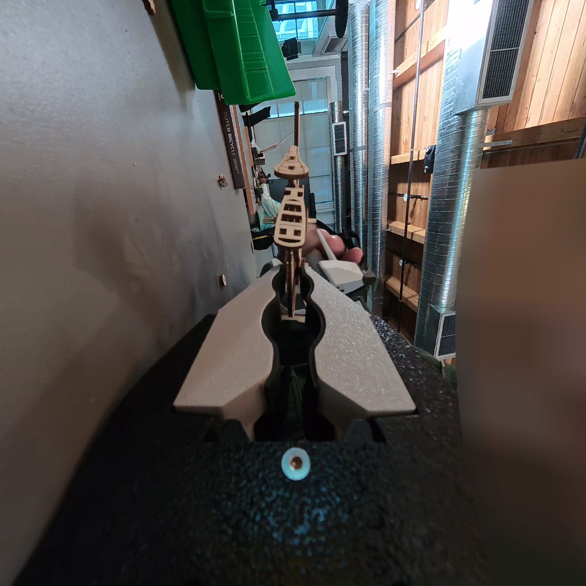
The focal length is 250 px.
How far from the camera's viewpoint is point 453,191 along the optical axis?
2487 mm

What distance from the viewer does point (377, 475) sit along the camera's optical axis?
48 mm

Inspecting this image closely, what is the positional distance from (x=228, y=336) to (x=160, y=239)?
0.06 m

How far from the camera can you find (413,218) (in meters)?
4.64

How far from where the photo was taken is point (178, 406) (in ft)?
0.21

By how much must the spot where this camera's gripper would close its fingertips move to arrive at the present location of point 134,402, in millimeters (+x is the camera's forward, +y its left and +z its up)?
(-87, 42, -44)

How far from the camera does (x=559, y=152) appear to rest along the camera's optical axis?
2.22 metres

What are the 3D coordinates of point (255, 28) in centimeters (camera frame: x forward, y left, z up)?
(32.7, 5.1, 35.2)

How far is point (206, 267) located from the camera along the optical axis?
183mm

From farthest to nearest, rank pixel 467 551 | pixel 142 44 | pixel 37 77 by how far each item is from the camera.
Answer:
1. pixel 142 44
2. pixel 37 77
3. pixel 467 551

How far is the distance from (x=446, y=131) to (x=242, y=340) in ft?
10.37

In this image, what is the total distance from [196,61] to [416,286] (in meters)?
5.33

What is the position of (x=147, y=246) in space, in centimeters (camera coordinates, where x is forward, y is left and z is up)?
(10.1, 6.0, 1.9)

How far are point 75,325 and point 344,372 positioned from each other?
0.07 meters

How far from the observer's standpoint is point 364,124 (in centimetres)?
479.1

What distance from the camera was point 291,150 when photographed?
0.12 metres

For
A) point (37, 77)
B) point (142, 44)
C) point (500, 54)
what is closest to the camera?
point (37, 77)

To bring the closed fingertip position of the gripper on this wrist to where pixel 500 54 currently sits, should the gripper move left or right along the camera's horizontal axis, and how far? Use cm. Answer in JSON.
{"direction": "right", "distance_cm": 159.9}

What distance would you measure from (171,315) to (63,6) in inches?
4.11

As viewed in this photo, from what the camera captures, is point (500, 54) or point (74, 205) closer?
point (74, 205)

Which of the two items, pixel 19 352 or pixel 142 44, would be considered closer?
pixel 19 352

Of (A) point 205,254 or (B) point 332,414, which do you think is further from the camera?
(A) point 205,254

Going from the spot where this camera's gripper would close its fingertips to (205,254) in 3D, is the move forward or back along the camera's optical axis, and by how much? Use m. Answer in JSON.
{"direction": "forward", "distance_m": 0.034}

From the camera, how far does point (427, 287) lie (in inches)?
122.94

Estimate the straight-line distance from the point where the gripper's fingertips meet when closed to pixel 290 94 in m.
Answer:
0.23

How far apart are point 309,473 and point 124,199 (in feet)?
0.34

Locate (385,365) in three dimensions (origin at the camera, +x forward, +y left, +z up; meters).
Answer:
(0.075, -0.029, -0.022)
